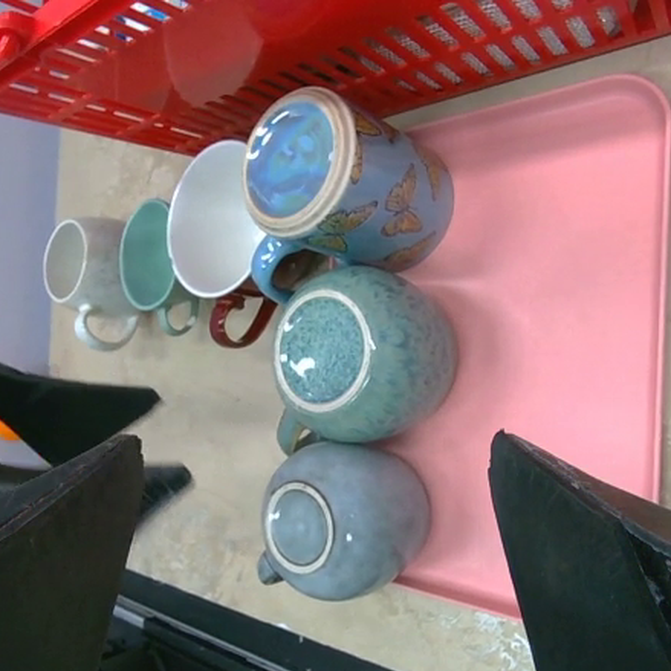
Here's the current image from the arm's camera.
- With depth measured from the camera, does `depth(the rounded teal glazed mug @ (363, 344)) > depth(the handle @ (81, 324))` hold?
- No.
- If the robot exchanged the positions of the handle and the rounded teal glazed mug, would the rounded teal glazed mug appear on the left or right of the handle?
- Left.
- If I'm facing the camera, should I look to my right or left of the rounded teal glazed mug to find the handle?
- Right.
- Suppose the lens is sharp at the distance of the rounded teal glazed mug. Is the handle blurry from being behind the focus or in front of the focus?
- Behind the focus.
